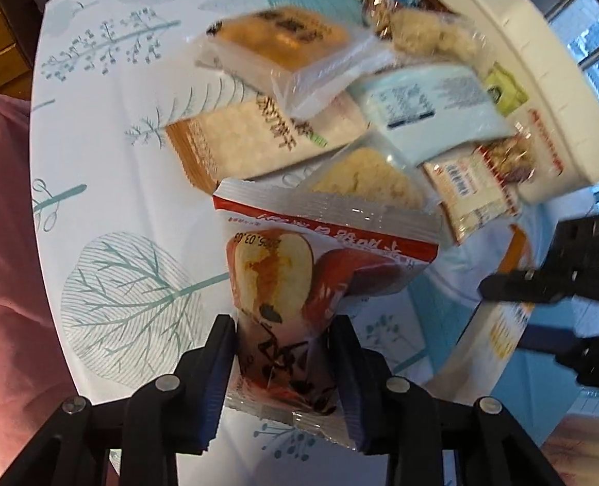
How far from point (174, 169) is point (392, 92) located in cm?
16.5

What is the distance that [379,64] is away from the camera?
0.630 ft

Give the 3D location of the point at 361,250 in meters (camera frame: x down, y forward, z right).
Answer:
(0.002, 0.097, 0.019)

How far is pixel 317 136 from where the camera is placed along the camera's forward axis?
19.4cm

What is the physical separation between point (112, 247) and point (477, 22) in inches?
14.97

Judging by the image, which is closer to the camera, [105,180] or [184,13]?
[105,180]

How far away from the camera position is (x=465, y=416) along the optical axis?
6.8 centimetres

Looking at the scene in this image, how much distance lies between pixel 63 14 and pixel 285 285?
35.6 centimetres

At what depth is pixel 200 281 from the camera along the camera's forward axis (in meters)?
0.178

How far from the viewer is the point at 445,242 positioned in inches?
8.94

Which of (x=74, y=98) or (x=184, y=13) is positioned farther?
(x=184, y=13)

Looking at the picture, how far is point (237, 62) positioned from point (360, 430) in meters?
0.204

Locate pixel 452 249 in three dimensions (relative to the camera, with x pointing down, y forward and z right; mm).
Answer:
(5, 228, 120)

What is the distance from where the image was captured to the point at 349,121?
0.203 metres

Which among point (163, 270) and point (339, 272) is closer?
point (339, 272)

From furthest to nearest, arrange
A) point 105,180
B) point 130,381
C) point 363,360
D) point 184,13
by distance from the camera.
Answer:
point 184,13 → point 105,180 → point 130,381 → point 363,360

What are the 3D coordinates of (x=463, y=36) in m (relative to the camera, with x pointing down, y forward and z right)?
(-0.179, 0.206, 0.146)

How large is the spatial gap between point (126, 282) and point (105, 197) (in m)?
0.056

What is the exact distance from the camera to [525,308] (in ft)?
0.503

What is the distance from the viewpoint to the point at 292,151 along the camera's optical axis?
0.621 ft

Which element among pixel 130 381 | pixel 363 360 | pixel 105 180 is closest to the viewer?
pixel 363 360

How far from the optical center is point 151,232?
176mm

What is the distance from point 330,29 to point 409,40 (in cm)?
8.4
